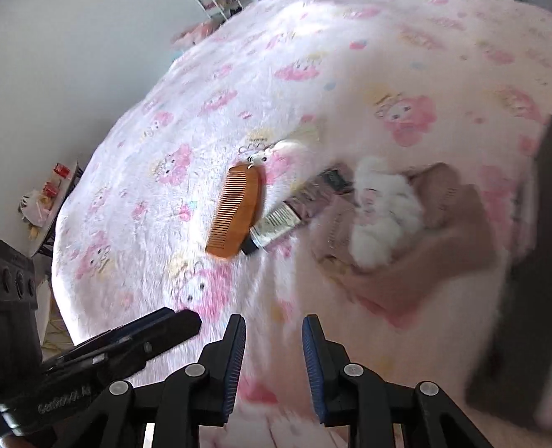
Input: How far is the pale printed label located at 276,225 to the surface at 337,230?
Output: 0.066 metres
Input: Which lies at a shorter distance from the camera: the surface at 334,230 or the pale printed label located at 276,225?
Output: The surface at 334,230
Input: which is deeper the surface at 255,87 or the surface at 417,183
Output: The surface at 255,87
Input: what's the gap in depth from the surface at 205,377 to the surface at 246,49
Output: 0.467 metres
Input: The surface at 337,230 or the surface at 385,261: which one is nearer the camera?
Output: The surface at 385,261
